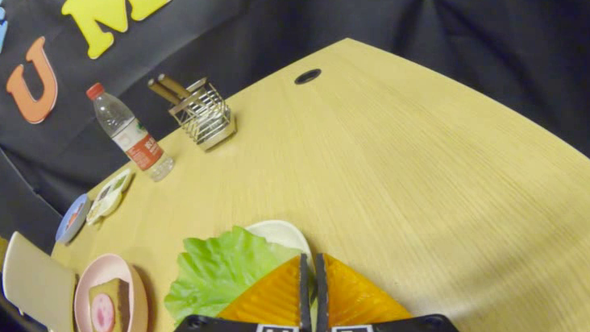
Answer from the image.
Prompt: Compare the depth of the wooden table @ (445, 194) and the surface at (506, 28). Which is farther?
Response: the surface at (506, 28)

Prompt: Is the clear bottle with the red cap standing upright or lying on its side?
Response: standing upright

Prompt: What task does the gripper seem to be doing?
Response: handling lettuce at a plate

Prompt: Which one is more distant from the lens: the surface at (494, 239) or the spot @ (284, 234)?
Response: the spot @ (284, 234)

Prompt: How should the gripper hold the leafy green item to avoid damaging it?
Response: pinch it gently

